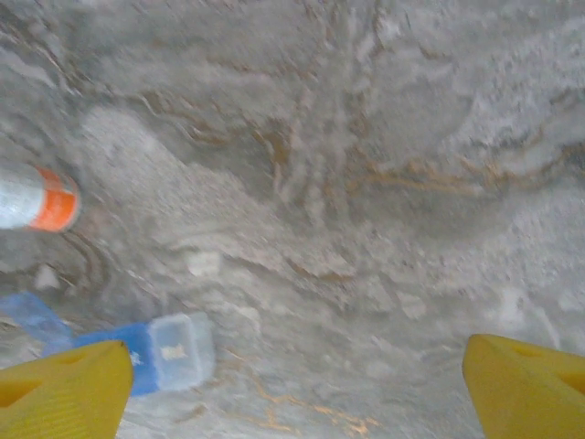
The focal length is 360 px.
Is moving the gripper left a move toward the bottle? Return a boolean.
true
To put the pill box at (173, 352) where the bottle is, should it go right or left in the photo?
left
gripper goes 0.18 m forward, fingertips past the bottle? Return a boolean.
true
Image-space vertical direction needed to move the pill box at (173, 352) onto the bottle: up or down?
up
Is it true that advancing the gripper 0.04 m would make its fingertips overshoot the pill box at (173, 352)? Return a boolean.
false
